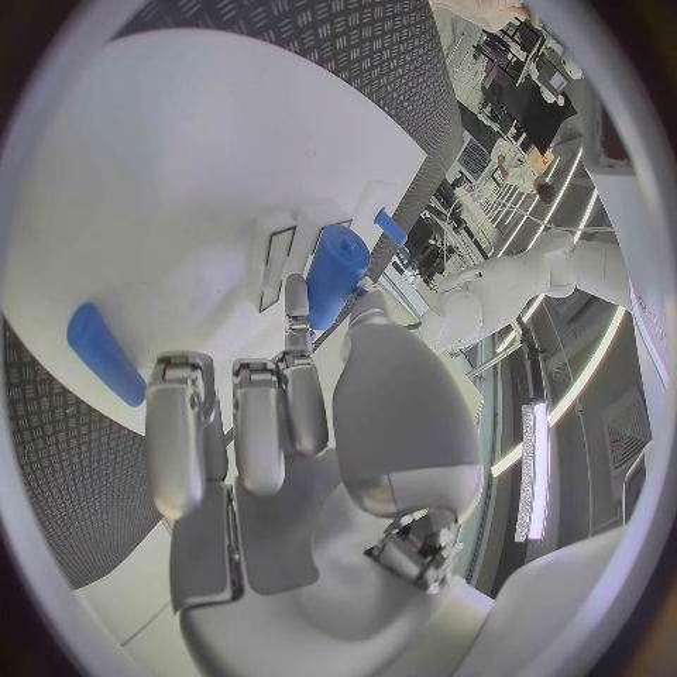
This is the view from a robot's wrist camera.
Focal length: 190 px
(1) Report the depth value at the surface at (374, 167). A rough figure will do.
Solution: ~14 cm
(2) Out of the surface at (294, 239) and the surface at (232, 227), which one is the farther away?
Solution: The surface at (294, 239)
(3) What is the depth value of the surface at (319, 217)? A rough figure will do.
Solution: ~11 cm
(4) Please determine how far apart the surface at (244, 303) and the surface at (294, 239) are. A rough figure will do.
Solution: ~5 cm
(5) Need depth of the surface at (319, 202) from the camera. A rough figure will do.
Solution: ~12 cm
